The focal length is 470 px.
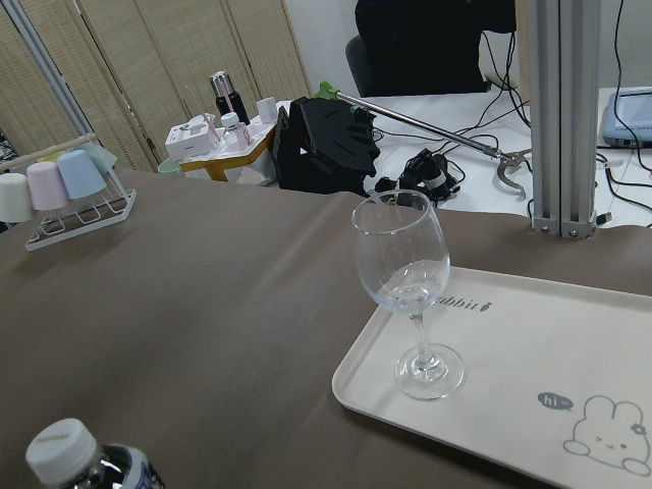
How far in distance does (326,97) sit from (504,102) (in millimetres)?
501

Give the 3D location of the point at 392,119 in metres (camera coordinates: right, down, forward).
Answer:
(0.182, -0.343, 1.310)

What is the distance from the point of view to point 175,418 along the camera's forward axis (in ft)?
1.729

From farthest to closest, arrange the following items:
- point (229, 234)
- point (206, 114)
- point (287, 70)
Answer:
1. point (287, 70)
2. point (206, 114)
3. point (229, 234)

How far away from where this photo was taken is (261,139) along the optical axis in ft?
3.793

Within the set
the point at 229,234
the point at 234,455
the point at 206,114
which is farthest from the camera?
the point at 206,114

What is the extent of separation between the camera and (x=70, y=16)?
1.576m

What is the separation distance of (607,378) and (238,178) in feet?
3.025

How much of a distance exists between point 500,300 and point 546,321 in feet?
0.182

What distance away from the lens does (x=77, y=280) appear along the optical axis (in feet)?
2.795

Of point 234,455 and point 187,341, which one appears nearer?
point 234,455

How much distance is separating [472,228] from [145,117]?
1.565m

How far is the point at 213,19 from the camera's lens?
2.153m

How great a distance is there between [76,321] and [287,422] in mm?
446

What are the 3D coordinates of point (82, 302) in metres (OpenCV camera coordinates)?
(-0.410, 0.099, 0.788)

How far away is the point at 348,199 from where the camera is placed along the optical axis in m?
0.803

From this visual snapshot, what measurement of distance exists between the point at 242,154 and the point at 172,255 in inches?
14.77

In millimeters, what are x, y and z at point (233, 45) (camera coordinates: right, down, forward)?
(-449, -950, 2262)

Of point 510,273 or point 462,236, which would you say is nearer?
point 510,273

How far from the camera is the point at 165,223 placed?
94.3 centimetres

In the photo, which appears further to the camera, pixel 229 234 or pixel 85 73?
pixel 85 73

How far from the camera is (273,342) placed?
22.79 inches

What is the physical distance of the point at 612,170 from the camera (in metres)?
0.845
